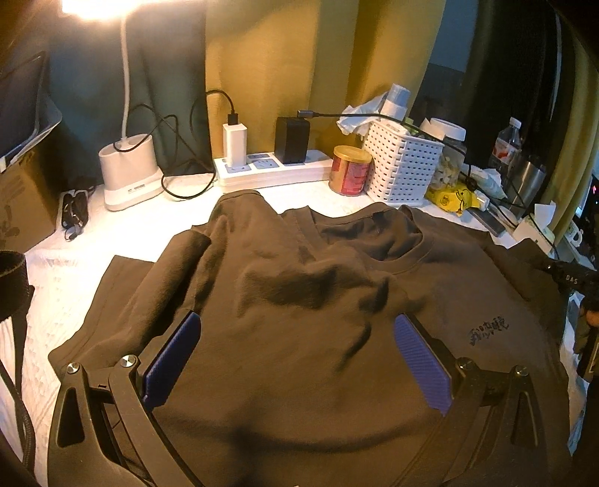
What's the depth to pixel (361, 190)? 34.7 cm
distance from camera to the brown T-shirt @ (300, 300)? 18.4 cm
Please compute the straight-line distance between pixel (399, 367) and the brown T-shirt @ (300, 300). 10.0 cm
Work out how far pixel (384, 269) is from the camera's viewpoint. 22.1 cm
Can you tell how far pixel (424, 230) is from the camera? 25.4 cm
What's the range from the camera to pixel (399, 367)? 15.2 cm
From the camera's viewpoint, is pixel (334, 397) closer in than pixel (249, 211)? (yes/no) yes
